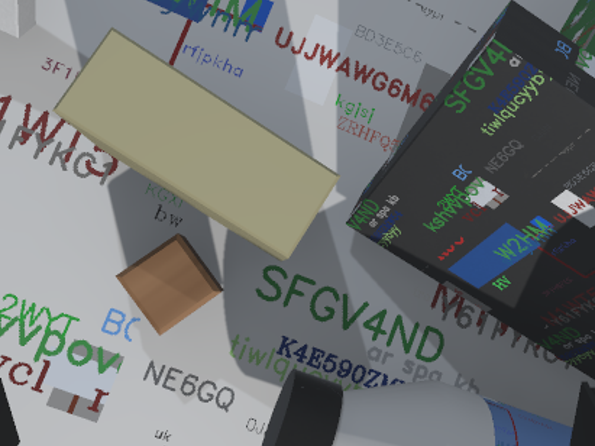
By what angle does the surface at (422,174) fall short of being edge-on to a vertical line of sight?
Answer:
28°.
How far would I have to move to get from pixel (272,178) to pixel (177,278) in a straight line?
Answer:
4.2cm.
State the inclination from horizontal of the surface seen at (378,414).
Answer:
53°.
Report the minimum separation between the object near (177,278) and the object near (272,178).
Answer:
0.9cm.
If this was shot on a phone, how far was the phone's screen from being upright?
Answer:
84°.
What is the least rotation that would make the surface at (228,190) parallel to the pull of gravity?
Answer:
90°.
